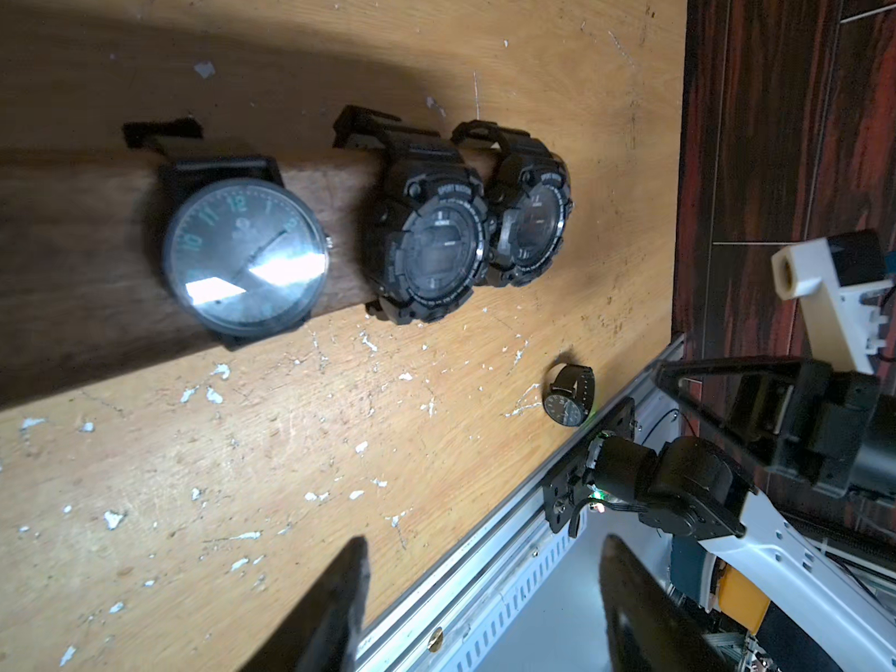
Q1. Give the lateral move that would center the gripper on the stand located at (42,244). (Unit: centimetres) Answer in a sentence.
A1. The lateral move that lines the hand up with the stand located at (42,244) is 9 cm left.

